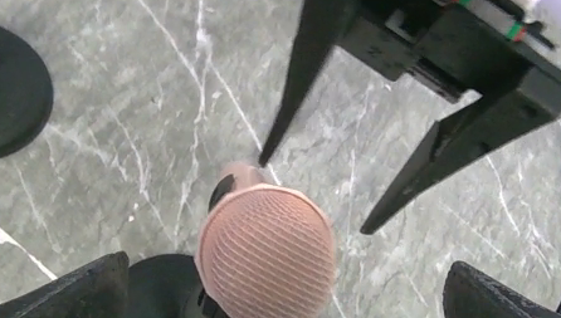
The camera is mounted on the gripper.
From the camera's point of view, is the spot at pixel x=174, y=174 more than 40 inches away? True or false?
False
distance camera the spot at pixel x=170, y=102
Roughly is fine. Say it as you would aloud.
Eighteen inches
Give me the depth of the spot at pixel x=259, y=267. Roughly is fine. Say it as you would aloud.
Seven inches
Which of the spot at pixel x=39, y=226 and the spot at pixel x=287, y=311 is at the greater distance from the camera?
The spot at pixel x=39, y=226
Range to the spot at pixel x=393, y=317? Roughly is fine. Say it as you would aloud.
Eighteen inches
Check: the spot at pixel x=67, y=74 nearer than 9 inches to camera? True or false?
False
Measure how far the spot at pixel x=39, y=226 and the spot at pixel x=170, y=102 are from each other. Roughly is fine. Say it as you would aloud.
Six inches
